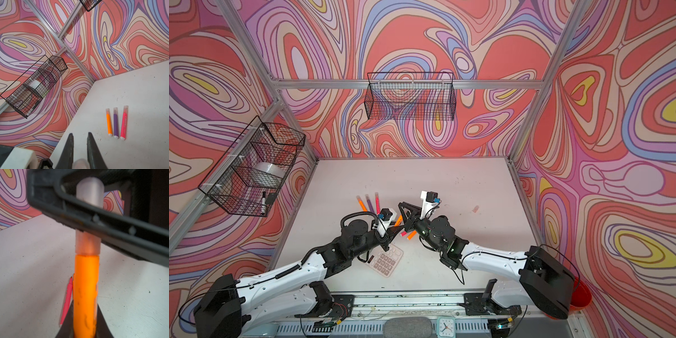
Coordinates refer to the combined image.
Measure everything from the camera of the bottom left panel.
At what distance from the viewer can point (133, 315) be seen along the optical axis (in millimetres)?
249

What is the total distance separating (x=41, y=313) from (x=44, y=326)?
2.8 centimetres

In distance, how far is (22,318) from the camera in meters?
0.230

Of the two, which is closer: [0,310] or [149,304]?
[0,310]

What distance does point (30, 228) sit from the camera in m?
0.466

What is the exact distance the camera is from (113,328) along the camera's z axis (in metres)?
0.229

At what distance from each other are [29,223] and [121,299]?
1.712 ft

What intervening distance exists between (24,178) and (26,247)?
339mm

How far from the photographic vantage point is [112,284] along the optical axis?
0.986 ft

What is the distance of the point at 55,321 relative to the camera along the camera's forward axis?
0.757ft

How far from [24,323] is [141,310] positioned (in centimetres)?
29.9

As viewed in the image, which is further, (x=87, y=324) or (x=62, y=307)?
(x=62, y=307)

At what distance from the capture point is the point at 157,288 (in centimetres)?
30.2

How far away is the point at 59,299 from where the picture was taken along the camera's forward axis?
0.862 feet

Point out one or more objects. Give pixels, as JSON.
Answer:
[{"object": "cap", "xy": [87, 242]}, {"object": "orange pen", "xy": [85, 286]}]

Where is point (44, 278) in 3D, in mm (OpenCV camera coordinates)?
(-126, 74, 299)

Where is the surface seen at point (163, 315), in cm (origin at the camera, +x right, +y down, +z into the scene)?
(20.9, 15.2, 25.5)

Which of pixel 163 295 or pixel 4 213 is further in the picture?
pixel 4 213
